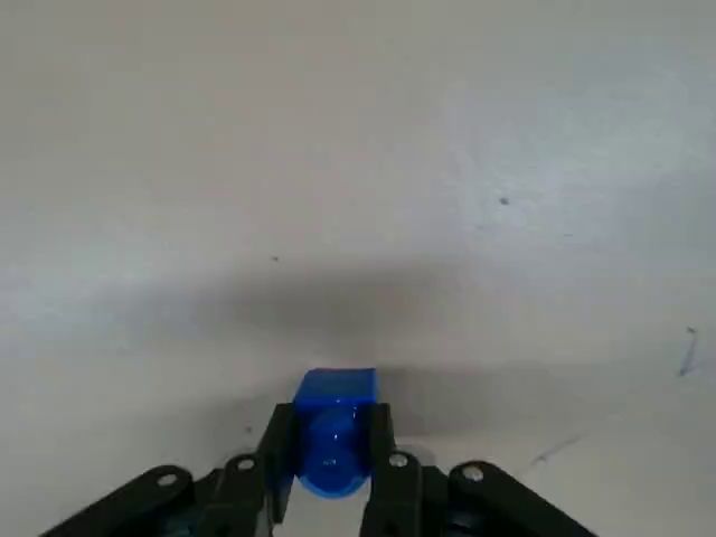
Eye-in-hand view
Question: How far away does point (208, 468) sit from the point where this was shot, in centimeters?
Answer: 20.6 cm

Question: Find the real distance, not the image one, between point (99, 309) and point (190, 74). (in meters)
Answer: 0.120 m

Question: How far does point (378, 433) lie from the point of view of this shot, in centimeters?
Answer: 12.4 cm

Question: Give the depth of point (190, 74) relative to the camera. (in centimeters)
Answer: 19.7 cm

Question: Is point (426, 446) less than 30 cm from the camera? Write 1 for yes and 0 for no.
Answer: 1

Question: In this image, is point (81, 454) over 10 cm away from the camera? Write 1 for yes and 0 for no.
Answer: 1

